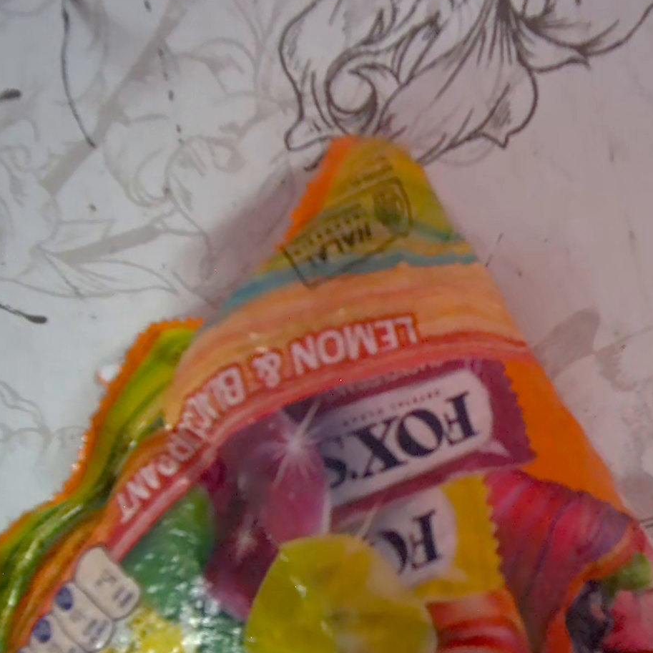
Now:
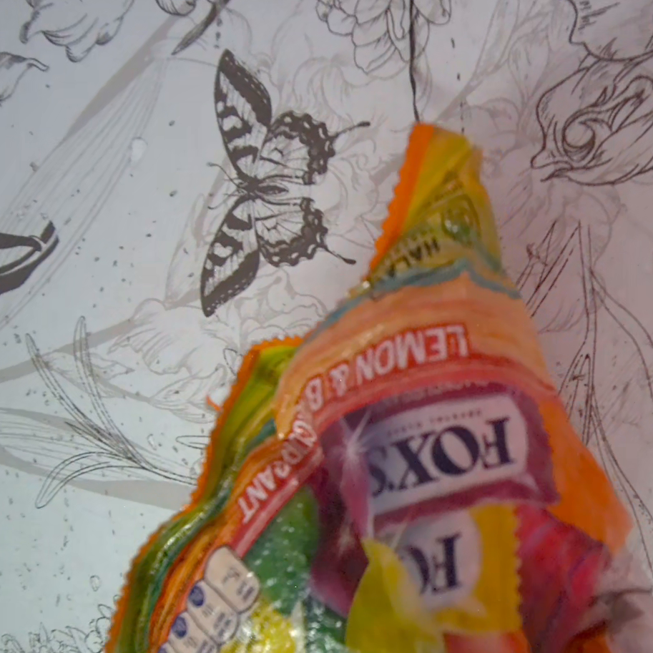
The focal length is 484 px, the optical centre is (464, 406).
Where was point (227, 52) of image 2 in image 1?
out of view
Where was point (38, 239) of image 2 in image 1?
out of view
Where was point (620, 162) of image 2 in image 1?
[419, 132]
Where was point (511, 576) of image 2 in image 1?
moved
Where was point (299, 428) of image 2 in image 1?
moved
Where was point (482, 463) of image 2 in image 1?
moved
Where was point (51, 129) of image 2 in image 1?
out of view
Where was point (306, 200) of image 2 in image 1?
out of view
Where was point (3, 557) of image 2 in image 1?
out of view
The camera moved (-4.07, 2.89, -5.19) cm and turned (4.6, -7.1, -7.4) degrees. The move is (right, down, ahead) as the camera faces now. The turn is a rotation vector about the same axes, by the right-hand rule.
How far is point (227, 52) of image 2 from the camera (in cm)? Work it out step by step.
In image 1: out of view, so can't triangulate
Depth by eye: about 18.3 cm
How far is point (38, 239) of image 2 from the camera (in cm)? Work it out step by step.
In image 1: out of view, so can't triangulate
Depth by eye: about 20.8 cm
